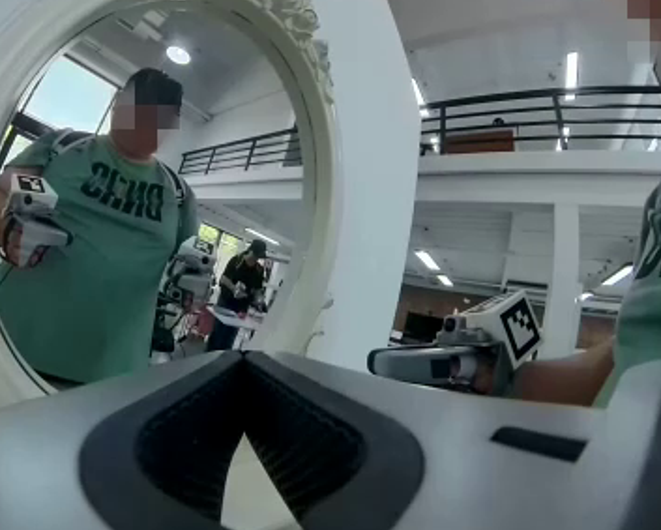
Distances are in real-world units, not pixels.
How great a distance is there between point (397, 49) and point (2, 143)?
1.200 meters

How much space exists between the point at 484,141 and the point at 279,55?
11.761ft

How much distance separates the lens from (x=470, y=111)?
338.7 centimetres

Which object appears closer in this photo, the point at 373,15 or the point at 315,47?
the point at 315,47

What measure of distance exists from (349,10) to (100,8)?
0.643m

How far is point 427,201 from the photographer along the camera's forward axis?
3.185 meters

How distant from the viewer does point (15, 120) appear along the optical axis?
4.41 inches

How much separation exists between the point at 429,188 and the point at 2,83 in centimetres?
345.1

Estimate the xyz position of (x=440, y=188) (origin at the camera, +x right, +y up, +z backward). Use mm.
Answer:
(1250, 809, -3101)

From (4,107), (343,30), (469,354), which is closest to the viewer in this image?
(4,107)

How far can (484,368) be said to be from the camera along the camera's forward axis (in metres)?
0.280

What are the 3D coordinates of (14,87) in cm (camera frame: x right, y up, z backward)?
(-22.6, 12.4, -9.5)

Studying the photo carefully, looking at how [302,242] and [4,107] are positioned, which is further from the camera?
[302,242]

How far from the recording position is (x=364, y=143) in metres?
0.658

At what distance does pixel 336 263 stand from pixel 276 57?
41.1 centimetres

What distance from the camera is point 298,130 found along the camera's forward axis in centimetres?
45.3

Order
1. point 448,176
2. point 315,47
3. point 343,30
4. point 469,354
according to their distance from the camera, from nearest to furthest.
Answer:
point 469,354 → point 315,47 → point 343,30 → point 448,176

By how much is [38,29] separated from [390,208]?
0.892m

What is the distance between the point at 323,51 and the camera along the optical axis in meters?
0.385

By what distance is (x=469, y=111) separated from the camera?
339.2 centimetres

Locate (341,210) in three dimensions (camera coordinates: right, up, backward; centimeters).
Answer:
(2.2, 9.8, -51.5)

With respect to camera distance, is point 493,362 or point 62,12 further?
point 493,362

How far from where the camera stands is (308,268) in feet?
1.607
